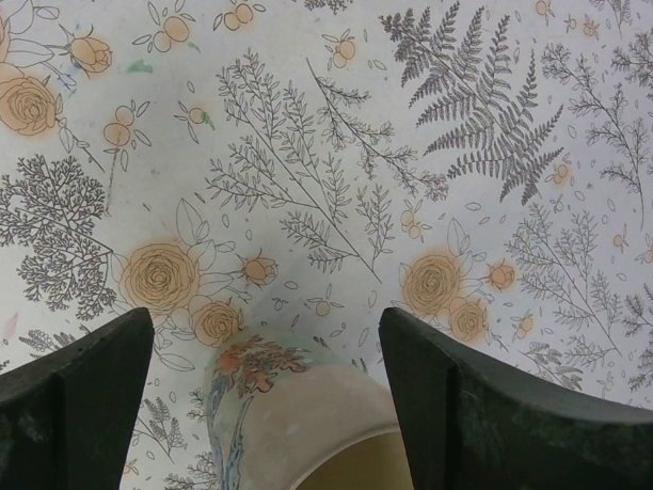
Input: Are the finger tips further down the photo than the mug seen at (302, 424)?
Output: No.
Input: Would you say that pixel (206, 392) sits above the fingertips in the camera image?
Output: No.
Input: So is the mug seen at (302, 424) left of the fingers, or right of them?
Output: Right, that's it.
